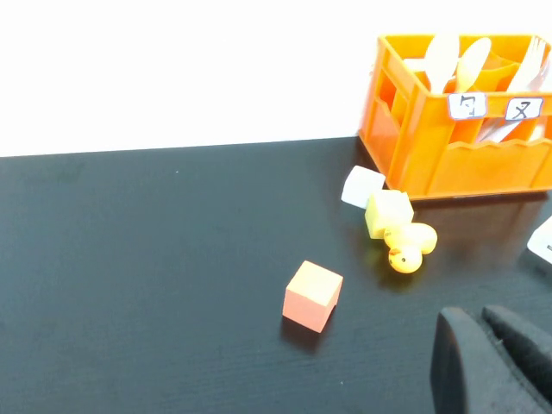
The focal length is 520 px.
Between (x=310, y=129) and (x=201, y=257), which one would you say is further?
(x=310, y=129)

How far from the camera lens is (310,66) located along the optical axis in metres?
0.591

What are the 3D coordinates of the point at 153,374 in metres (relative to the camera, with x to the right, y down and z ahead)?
(-0.091, 0.122, 0.398)

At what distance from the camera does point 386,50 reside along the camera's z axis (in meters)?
0.566

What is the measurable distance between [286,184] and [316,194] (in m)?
0.036

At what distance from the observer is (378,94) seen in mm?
603

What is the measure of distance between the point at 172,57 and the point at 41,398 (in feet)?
1.142

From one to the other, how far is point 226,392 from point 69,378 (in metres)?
0.117

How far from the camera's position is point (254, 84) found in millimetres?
590

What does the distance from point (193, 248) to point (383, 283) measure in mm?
182

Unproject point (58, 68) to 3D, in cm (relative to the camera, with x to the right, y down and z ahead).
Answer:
(-21.7, -14.8, 53.1)

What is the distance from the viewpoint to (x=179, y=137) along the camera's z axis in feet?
2.020

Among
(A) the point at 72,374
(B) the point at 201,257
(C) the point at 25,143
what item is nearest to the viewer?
(A) the point at 72,374

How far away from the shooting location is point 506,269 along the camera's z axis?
1.666ft

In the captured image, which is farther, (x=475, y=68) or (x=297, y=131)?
(x=297, y=131)

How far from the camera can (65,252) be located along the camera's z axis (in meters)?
0.485

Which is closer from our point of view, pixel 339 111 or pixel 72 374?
pixel 72 374

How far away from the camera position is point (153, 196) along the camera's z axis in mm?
554

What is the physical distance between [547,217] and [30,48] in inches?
22.16

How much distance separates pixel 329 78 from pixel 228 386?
1.218 ft

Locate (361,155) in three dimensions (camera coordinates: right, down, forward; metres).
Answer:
(0.109, -0.072, 0.639)

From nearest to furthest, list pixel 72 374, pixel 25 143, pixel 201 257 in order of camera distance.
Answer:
pixel 72 374
pixel 201 257
pixel 25 143

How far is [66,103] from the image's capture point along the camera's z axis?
55.7 centimetres
